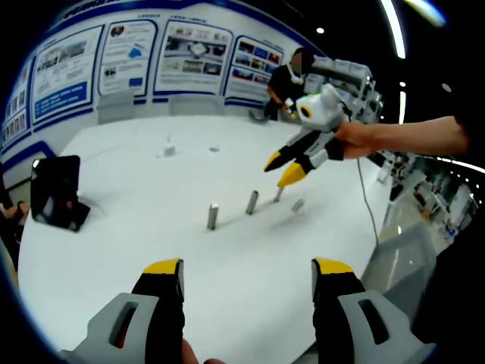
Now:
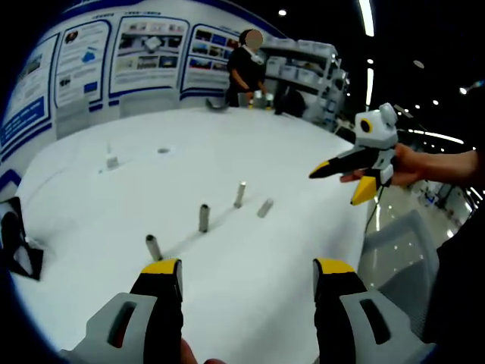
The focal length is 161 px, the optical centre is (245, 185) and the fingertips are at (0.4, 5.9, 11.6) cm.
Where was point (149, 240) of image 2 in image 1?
[212, 209]
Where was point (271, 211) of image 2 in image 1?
[303, 208]
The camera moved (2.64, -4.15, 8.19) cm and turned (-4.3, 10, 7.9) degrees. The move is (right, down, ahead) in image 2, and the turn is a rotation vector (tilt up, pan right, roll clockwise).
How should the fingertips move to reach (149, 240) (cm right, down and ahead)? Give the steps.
Match in image 1: (212, 209)
Lens distortion: too large to triangulate
Estimated depth: about 16.3 cm
Right of the camera: about -11.6 cm
Down from the camera: about 6.7 cm
From the fingertips = (right, down, depth) - fingertips = (-11.6, 6.7, 16.3) - (0.4, 5.9, 11.6) = (-12.0, 0.8, 4.7) cm
Would the fingertips close on that exact spot? no
